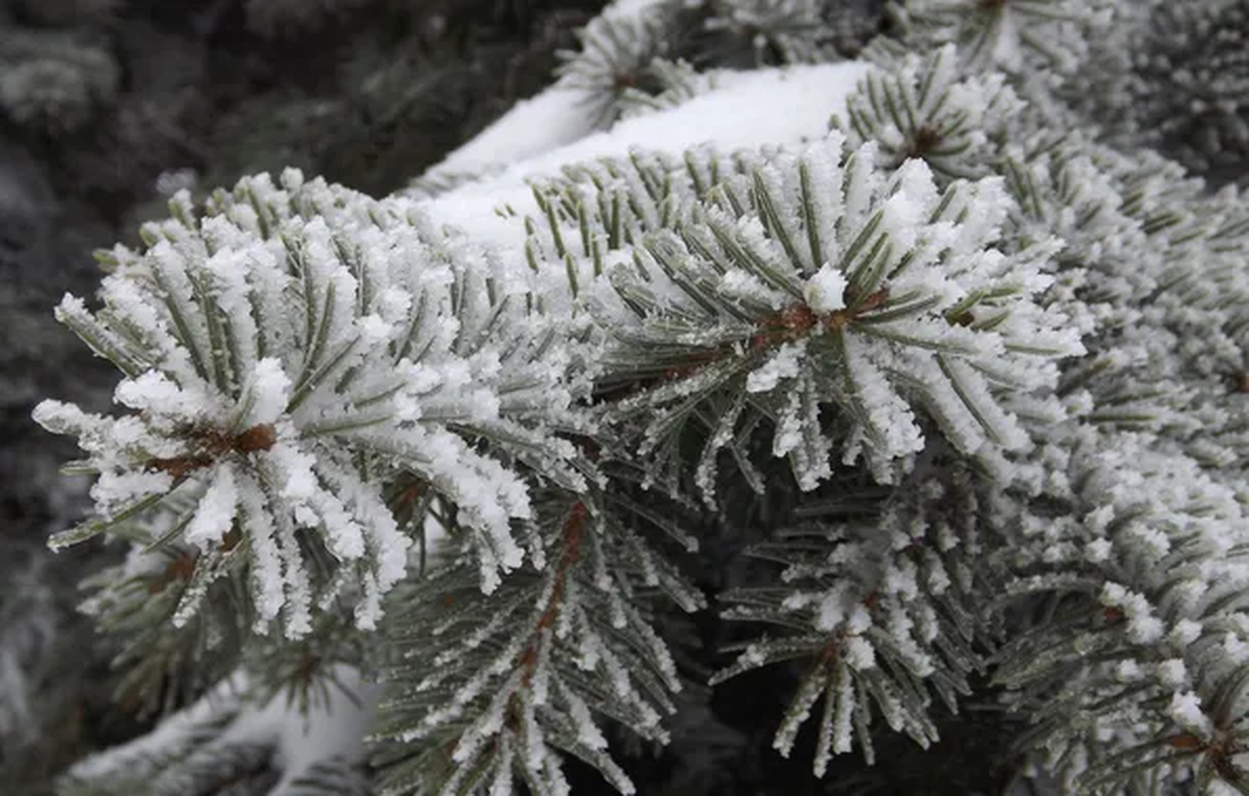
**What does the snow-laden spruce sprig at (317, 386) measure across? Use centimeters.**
6.0 cm

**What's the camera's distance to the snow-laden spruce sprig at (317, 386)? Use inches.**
7.6 in

